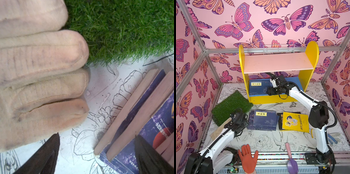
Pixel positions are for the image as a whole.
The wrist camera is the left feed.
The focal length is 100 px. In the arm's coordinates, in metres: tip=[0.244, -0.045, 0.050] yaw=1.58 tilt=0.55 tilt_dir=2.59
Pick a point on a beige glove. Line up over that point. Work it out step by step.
Beige glove: at (13, 73)
Spot straight below the gripper: (85, 122)
Error right in the picture ~ -0.068 m
Error up in the picture ~ 0.059 m
Picture right, in the arm's axes = (cos(yaw), sin(yaw)) = (cos(1.58), sin(1.58)) = (-0.009, 1.000)
Picture up, in the arm's axes = (-sin(yaw), cos(yaw)) = (-1.000, -0.009)
Move = error right * picture right + error up * picture up = -0.068 * (-0.009, 1.000) + 0.059 * (-1.000, -0.009) = (-0.058, -0.069) m
Goal = tip + move = (0.244, -0.045) + (-0.058, -0.069) = (0.186, -0.114) m
Distance to move = sqrt((-0.058)**2 + (-0.069)**2) = 0.090 m
Already lined up (within 0.02 m)? 0.090 >= 0.02, so no
